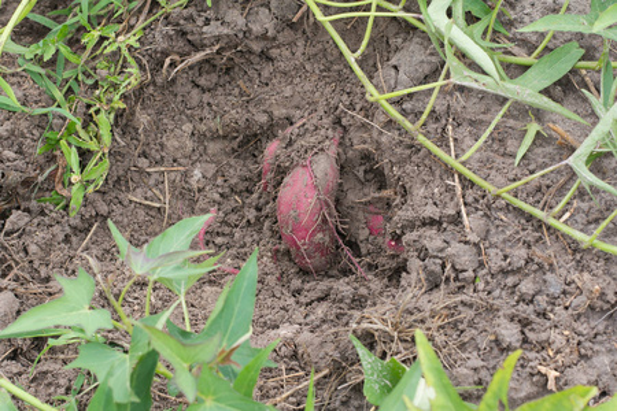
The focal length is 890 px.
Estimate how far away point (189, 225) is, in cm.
63.6
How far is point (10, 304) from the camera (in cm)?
75.9
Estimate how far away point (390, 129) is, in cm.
81.9
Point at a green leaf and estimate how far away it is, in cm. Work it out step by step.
Position in the image: (505, 88)
Edges: (449, 63), (586, 122)
Size in the image = sqrt((586 - 449)**2 + (122 - 63)**2) = 149 px
Real size ~ 12.0 cm
Depth = focal length * real size / size in the image = 890 * 12.0 / 149 = 71.7 cm
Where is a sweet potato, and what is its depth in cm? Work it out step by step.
Position in the image: (310, 210)
Edges: (305, 270), (336, 137)
Size in the image = sqrt((336 - 305)**2 + (270 - 137)**2) = 137 px
Real size ~ 13.0 cm
Depth = focal length * real size / size in the image = 890 * 13.0 / 137 = 84.5 cm
